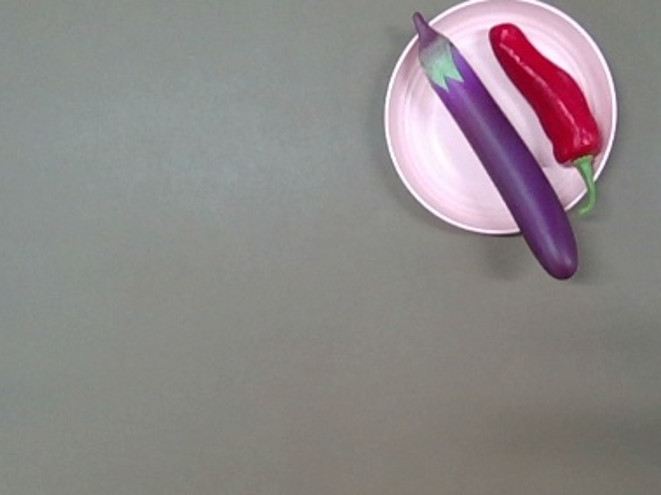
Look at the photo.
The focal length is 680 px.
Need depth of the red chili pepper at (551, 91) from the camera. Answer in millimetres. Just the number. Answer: 560
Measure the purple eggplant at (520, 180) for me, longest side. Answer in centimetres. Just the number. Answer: 25.0
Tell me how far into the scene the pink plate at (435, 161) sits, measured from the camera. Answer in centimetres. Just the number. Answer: 60.8
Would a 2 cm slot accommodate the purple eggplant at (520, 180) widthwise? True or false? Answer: False.
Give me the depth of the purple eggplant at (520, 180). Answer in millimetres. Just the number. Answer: 549
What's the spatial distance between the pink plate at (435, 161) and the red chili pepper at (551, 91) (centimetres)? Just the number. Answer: 11.6
